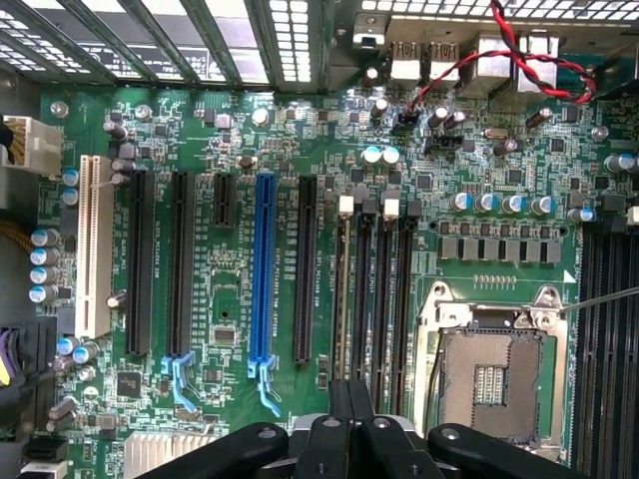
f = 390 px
Estimate the camera's range to the processor socket at <494, 375>.
[A] 19.8 centimetres
[B] 11.0 centimetres

[A]

How far away does the spot at <42, 201> sit from the point where this was shot?
[A] 19.6 centimetres
[B] 31.6 centimetres

[A]

distance camera the spot at <29, 74>
[A] 10.0 centimetres
[B] 18.6 centimetres
[C] 64.1 centimetres
[D] 34.5 centimetres

[B]

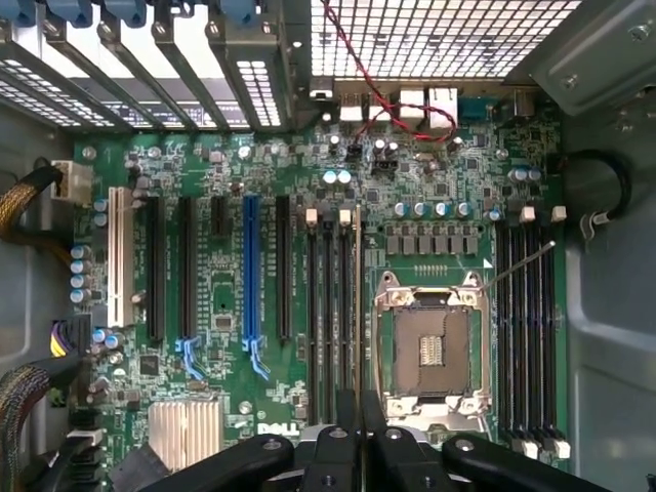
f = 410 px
Estimate the camera's range to the CPU socket at <431, 350>.
[A] 91.5 centimetres
[B] 49.1 centimetres
[C] 26.4 centimetres
[D] 170.4 centimetres

[C]

How far away does the spot at <183, 400> sit from the point where this was shot?
[A] 12.3 centimetres
[B] 25.8 centimetres
[C] 2.8 centimetres
[D] 5.9 centimetres

[B]

distance camera the spot at <640, 202>
[A] 10.9 centimetres
[B] 21.0 centimetres

[B]

